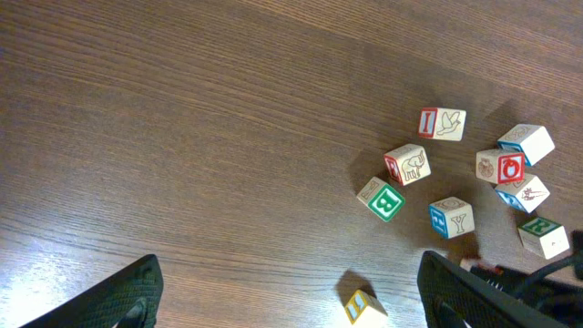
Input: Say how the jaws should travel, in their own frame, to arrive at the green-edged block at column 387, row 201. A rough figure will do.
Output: Right by 9 cm, then down by 9 cm, then forward by 17 cm
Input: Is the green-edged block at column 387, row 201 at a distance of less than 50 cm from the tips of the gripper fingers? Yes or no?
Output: Yes
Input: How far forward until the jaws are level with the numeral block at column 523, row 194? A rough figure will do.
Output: 19 cm
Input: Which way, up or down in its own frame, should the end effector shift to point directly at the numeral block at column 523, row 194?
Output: Down
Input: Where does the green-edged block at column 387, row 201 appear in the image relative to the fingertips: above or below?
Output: Above
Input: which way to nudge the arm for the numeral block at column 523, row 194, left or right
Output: Right
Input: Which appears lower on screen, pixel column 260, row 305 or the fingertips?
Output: Pixel column 260, row 305
